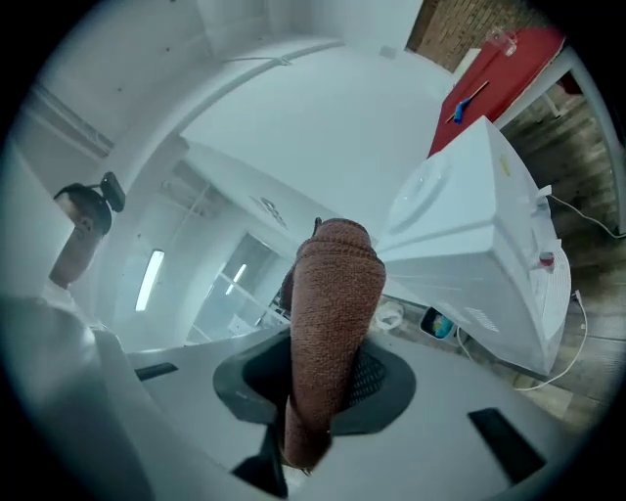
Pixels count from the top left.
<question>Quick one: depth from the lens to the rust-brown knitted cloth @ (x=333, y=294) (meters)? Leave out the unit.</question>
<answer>0.070</answer>
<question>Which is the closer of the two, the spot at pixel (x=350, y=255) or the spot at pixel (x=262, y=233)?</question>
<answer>spot at pixel (x=350, y=255)</answer>
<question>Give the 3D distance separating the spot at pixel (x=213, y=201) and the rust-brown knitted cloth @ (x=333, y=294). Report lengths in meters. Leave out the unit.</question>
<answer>3.195</answer>
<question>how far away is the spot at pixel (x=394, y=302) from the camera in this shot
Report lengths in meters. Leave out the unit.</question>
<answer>1.379</answer>
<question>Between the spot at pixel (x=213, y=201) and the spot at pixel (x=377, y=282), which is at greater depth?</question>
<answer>spot at pixel (x=213, y=201)</answer>
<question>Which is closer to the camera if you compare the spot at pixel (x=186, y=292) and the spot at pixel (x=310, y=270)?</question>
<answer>spot at pixel (x=310, y=270)</answer>
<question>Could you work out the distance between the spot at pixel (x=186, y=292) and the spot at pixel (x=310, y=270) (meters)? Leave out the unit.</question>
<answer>3.402</answer>
